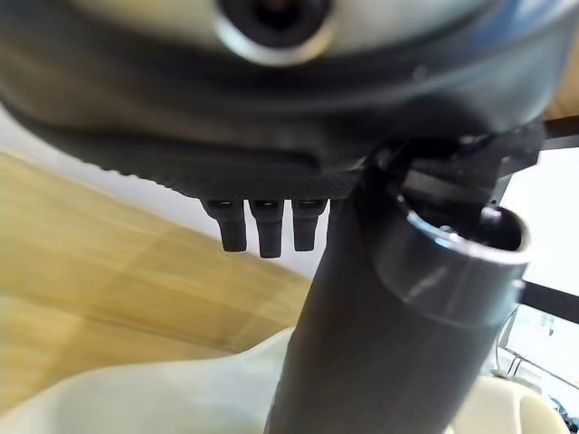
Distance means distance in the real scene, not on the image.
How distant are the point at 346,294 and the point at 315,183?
0.032 metres

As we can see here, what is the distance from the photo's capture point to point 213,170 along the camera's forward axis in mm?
64

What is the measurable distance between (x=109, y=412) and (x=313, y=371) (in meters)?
0.105

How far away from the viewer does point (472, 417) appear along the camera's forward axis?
0.162 m

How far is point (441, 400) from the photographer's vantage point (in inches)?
2.40

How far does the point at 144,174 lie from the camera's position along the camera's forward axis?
2.53 inches

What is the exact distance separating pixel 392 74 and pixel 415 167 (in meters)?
0.019

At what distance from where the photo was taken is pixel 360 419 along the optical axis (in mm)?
67

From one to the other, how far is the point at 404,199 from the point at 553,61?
0.103ft

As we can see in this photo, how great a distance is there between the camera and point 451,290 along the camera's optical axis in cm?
5.0

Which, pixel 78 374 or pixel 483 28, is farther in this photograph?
pixel 78 374

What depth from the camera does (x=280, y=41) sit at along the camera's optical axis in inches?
1.61

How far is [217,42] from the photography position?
0.133 feet

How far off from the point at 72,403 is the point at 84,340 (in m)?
0.025

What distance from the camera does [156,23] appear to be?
3.8cm

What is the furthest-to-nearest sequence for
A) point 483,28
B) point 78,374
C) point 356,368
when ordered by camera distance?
point 78,374, point 356,368, point 483,28

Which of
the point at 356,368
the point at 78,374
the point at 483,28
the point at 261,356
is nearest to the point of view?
the point at 483,28

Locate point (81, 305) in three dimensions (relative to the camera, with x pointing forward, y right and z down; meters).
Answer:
(0.132, -0.106, 0.037)

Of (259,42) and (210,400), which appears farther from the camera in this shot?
(210,400)

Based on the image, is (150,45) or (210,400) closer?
(150,45)

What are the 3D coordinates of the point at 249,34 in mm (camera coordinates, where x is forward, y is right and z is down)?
(40, -8, -28)

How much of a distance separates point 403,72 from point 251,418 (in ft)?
0.563

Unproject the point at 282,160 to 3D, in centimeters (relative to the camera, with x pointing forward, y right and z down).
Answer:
(5.9, -0.4, -1.5)
